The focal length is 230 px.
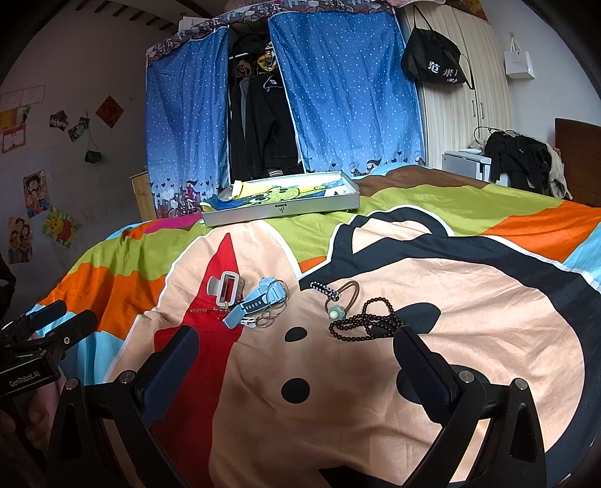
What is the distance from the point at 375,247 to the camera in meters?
0.381

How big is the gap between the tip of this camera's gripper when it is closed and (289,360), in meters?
0.129

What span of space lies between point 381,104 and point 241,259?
103.9 centimetres

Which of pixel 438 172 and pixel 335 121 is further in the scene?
pixel 335 121

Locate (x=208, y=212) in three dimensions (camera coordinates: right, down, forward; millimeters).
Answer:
(-196, -109, 478)

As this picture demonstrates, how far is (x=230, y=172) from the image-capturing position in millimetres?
1212

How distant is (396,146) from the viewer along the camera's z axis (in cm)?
96.0

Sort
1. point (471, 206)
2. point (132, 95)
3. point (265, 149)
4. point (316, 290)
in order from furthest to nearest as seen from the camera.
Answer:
point (132, 95)
point (265, 149)
point (471, 206)
point (316, 290)

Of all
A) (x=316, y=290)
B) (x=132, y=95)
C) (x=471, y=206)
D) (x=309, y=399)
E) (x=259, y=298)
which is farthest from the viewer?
(x=132, y=95)

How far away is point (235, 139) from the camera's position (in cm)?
111.1

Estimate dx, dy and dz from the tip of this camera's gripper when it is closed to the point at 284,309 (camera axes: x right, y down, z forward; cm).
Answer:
(-2.0, 3.7, 21.9)

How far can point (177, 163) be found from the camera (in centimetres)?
121.3

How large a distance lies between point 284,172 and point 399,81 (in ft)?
2.814

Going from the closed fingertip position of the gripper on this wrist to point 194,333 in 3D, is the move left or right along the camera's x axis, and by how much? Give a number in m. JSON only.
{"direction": "left", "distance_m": 0.051}

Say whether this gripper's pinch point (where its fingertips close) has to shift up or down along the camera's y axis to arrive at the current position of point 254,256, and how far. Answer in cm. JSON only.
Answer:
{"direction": "up", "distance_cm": 4.5}

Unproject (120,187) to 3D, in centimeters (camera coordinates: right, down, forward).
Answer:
(-195.6, -81.6, 190.0)

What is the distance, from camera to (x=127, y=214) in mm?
2041

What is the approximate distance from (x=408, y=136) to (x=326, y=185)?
676mm

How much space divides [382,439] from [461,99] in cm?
149.8

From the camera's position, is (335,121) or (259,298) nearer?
(259,298)

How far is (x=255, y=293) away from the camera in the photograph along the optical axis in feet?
1.227

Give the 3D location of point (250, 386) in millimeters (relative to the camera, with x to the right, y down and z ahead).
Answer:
(-49, 132, 214)

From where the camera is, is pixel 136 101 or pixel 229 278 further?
pixel 136 101

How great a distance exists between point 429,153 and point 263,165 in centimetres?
94.3

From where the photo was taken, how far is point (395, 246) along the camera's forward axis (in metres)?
0.372

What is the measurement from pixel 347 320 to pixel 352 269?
0.101 meters

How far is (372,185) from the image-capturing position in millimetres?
572
